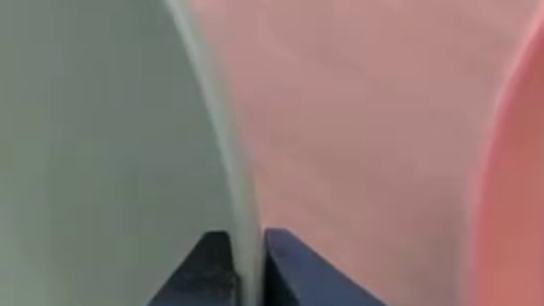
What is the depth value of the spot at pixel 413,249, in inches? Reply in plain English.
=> Measured from the camera, the spot at pixel 413,249 is 6in away.
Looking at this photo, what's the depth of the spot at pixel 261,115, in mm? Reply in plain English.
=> The camera sees the spot at pixel 261,115 at a depth of 189mm.
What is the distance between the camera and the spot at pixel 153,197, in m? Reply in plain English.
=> Relative to the camera, the spot at pixel 153,197 sits at a depth of 0.12m.
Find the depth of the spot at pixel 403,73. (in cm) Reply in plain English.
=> In camera coordinates, the spot at pixel 403,73 has a depth of 17cm.
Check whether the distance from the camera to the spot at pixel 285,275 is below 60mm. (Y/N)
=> N.
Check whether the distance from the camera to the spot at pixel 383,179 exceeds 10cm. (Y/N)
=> Y.
